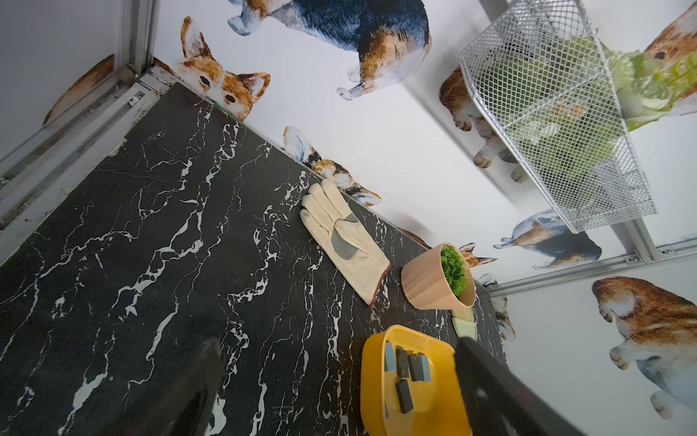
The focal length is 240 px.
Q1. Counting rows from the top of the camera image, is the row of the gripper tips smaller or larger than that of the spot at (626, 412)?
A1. Smaller

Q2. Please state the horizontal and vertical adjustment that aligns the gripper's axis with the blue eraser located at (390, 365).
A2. Right 9.4cm, down 35.7cm

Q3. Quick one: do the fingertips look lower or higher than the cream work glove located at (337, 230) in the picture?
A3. Lower

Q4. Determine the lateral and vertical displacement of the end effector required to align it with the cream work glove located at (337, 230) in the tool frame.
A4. Left 0.7cm, down 17.1cm

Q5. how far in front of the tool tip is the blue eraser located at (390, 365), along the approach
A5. About 22.4cm

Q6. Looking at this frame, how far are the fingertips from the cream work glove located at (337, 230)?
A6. About 41.0cm

